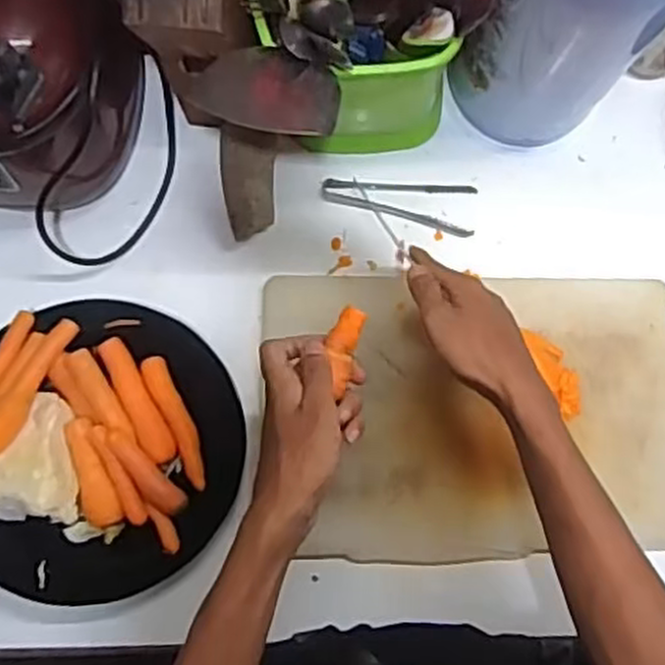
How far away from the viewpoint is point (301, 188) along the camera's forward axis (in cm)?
68.5

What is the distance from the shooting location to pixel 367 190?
0.69 metres

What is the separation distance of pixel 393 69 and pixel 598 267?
0.853ft

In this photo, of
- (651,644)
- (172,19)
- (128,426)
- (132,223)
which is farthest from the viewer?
(132,223)

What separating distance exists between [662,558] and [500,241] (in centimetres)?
30.6

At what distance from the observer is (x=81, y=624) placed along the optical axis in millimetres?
622

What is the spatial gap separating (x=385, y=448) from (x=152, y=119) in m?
0.34

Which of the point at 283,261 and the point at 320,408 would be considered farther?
the point at 283,261

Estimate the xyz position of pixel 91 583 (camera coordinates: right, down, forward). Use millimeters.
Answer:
(-180, 193, 621)

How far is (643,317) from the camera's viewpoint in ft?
2.11

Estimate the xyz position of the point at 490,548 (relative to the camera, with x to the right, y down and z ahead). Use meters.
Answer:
(0.129, 0.176, 0.616)

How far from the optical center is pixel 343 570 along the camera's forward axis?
0.63m

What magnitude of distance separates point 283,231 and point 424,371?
171 mm

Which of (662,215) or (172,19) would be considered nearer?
(172,19)

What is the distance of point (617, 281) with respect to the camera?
0.65 m

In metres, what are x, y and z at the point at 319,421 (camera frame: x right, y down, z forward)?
(-0.006, 0.055, 0.483)

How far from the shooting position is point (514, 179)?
688 mm

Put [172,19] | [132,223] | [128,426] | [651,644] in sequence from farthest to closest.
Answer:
[132,223] → [128,426] → [172,19] → [651,644]

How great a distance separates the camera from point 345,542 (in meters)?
0.63

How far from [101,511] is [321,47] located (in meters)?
0.38

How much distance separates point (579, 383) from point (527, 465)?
0.512 ft

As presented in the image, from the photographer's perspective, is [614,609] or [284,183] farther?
[284,183]

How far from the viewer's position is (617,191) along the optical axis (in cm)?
68.3
